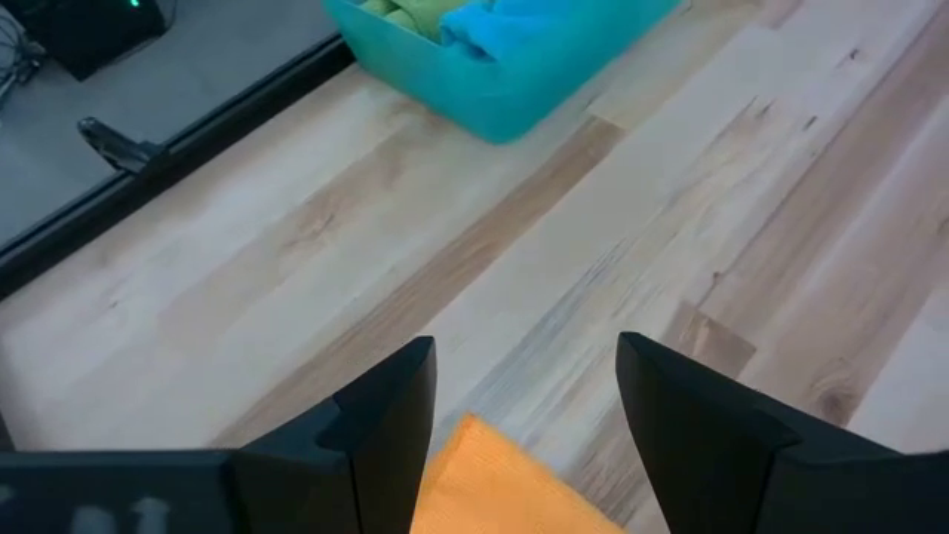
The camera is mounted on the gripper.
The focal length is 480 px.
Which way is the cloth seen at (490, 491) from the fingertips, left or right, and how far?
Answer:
left by 0.6 cm
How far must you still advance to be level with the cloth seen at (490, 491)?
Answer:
5.8 cm
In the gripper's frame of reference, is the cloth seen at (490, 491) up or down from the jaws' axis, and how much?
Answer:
down by 9.7 cm
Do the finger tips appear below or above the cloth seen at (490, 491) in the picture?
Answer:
above
